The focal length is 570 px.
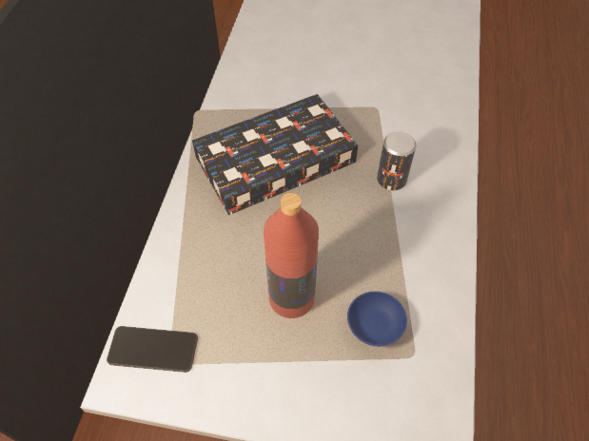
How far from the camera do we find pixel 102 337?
1725 millimetres

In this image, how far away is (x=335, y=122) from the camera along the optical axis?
1.266 m

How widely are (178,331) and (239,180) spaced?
1.092 feet

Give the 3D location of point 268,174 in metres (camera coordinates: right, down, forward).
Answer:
(-0.053, -0.096, 1.181)

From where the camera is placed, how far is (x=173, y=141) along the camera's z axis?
2.085 meters

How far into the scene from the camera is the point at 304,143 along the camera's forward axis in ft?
4.034

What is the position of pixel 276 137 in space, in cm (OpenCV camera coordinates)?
(-3.9, -18.2, 124.1)

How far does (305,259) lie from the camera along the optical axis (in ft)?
2.933

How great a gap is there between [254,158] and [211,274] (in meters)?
0.268

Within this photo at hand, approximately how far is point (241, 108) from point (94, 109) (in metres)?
0.396

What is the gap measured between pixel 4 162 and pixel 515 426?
1.513 meters

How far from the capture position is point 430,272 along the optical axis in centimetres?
111.5

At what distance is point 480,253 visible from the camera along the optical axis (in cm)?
198.5

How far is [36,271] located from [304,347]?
0.683 meters

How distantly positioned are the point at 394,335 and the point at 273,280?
25.0cm

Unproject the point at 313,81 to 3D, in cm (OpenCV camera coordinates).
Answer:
(4.8, -35.1, 142.7)

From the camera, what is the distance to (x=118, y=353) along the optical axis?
101.2 cm

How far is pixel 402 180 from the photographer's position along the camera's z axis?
1.201 meters
